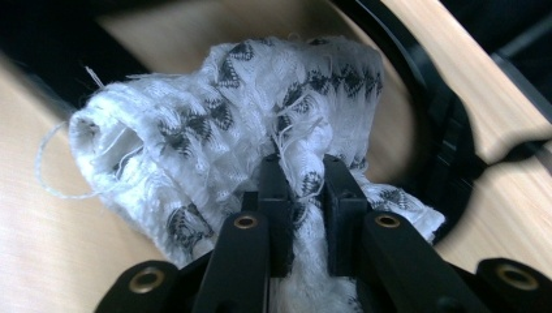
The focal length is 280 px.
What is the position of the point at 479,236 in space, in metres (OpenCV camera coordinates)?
(0.129, 0.051, 0.177)

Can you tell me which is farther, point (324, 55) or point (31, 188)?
point (324, 55)

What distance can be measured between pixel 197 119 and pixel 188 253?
0.141 feet

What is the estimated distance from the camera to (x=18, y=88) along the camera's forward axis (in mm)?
106

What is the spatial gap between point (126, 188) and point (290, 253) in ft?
0.17

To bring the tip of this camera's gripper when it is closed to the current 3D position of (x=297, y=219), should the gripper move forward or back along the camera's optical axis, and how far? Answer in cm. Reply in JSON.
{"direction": "back", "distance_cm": 3.0}

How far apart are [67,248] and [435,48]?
339 millimetres

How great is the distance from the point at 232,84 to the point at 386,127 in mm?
126

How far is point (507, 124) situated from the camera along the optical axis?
0.28m

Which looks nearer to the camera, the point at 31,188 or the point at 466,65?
the point at 31,188

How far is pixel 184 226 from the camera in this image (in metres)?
0.09

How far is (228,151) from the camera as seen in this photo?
96 millimetres

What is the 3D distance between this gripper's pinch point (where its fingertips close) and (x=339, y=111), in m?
0.03

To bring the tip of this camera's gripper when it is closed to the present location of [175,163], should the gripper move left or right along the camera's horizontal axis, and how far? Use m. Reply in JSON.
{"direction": "left", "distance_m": 0.040}

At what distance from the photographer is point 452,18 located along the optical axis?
36.6cm

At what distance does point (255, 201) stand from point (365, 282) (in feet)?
0.12

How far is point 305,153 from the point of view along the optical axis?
93 millimetres

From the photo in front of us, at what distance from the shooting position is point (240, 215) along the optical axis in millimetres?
72

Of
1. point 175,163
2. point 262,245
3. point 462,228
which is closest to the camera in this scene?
point 262,245

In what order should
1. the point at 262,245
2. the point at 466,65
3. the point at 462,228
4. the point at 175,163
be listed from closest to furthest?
1. the point at 262,245
2. the point at 175,163
3. the point at 462,228
4. the point at 466,65

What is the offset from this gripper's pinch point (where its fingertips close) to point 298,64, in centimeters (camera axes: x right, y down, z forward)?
(0.1, -4.3, 0.2)

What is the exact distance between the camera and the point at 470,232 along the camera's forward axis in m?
0.17

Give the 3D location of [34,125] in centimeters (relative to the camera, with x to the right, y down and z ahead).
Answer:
(-8.7, -1.1, 10.1)

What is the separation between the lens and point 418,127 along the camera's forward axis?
0.21 m

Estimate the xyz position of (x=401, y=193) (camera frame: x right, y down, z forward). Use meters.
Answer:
(0.048, 0.014, 0.108)

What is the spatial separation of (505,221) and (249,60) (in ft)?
0.69
